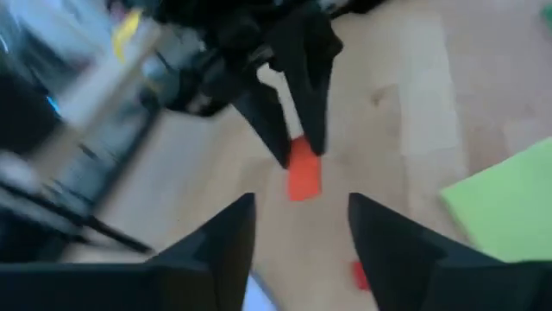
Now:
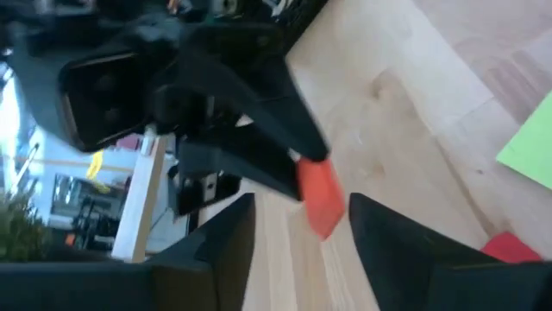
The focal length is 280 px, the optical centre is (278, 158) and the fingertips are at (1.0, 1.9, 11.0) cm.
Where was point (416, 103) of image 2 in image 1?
[403, 124]
